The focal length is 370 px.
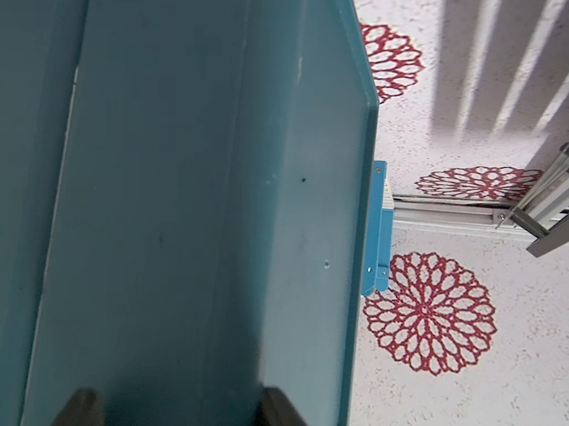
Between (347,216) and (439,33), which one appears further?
(439,33)

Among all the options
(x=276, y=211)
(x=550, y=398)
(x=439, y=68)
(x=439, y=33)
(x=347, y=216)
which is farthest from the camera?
(x=550, y=398)

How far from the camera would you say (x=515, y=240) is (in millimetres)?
818

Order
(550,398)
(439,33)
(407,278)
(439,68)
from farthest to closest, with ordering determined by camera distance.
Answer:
(407,278)
(550,398)
(439,68)
(439,33)

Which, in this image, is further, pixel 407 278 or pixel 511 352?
pixel 407 278

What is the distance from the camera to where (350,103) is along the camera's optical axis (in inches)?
8.53

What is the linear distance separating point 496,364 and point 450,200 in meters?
0.277

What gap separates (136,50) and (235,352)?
0.084 m

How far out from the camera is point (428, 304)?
0.834 meters

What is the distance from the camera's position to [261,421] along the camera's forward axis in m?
0.084

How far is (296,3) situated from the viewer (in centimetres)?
9.4

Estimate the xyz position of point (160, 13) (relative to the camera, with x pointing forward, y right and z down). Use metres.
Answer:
(0.101, -0.036, -0.055)

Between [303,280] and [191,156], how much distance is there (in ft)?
0.248

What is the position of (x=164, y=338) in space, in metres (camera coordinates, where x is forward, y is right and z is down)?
(0.086, -0.029, 0.028)

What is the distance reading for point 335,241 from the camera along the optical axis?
208 mm

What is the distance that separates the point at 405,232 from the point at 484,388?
0.933 ft

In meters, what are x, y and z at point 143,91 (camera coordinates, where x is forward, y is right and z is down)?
(0.099, -0.040, -0.033)

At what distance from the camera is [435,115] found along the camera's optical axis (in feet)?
1.654

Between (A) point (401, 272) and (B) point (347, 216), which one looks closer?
(B) point (347, 216)

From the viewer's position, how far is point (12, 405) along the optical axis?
10.2 cm

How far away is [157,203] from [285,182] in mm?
33

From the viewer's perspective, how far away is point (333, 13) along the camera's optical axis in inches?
6.23

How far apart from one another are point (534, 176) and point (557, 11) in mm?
342
